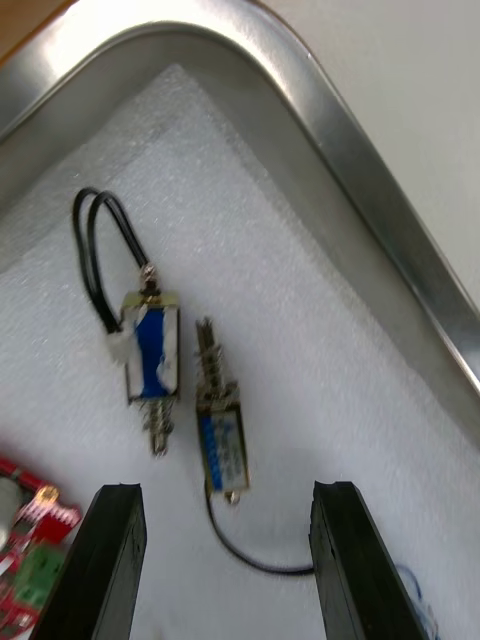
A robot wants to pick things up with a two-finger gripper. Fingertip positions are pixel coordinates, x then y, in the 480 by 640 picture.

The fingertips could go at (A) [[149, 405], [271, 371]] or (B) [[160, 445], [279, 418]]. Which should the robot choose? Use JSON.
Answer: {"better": "B", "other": "slips"}

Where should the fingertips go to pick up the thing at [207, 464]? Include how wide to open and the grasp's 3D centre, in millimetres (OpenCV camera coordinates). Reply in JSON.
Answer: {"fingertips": [[170, 460], [268, 405]], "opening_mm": 37, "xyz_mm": [-4, 40, 129]}

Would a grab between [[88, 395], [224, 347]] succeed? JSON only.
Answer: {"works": true}

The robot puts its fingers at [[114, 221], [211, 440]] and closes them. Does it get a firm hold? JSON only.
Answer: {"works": false, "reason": "blocked"}

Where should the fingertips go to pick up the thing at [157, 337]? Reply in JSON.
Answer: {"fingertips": [[81, 376], [222, 333]]}

